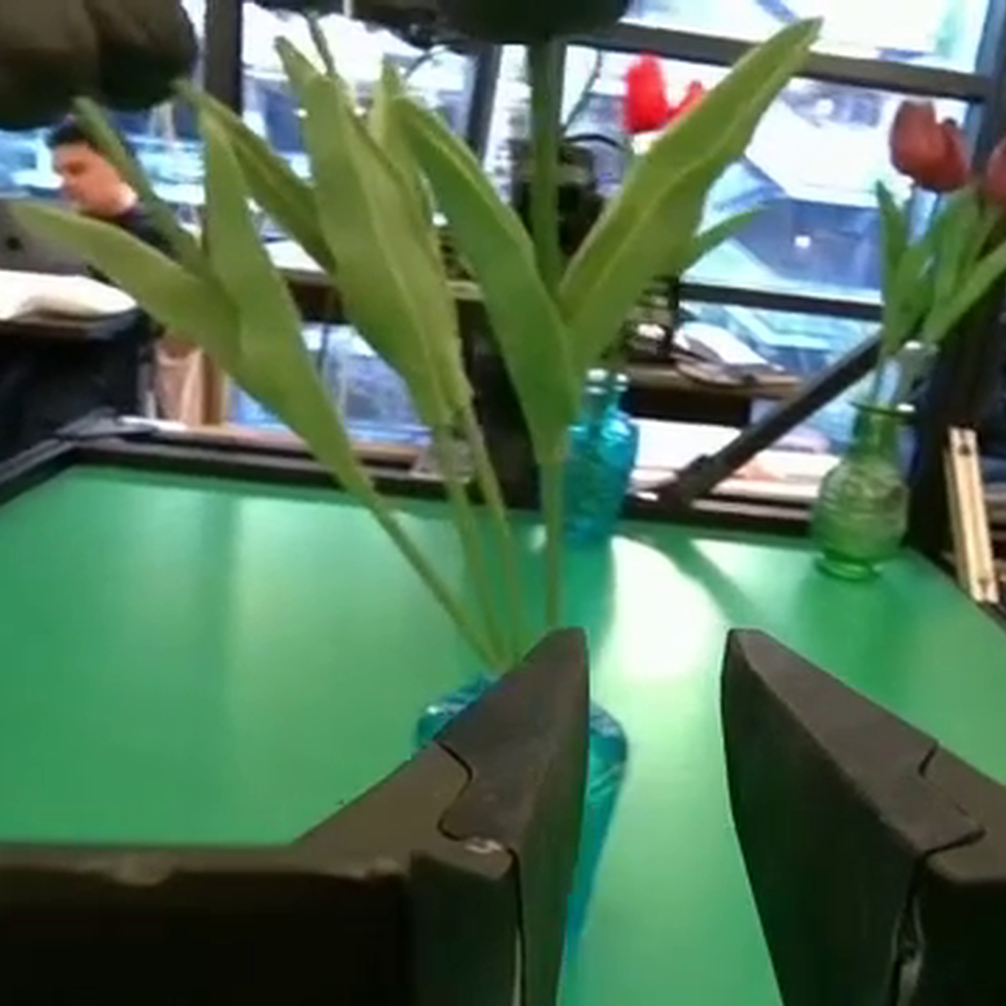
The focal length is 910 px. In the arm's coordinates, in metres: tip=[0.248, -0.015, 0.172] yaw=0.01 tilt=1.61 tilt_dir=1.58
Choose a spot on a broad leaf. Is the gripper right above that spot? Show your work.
Broad leaf: at (638, 238)
Going straight down, the gripper lands: below the picture
Error right in the picture ≈ -0.002 m
Error up in the picture ≈ 0.115 m
Picture right, in the arm's axes = (cos(yaw), sin(yaw)) = (cos(0.01), sin(0.01)) = (1.000, 0.010)
Picture up, in the arm's axes = (-sin(yaw), cos(yaw)) = (-0.010, 1.000)
Move = error right × picture right + error up × picture up = -0.002 × (1.000, 0.010) + 0.115 × (-0.010, 1.000) = (-0.003, 0.115) m
Goal = tip + move = (0.248, -0.015) + (-0.003, 0.115) = (0.245, 0.100) m
Length of the move = √((-0.003)² + 0.115²) = 0.115 m
Lined up (within 0.02 m)? 0.115 ≥ 0.02, so no
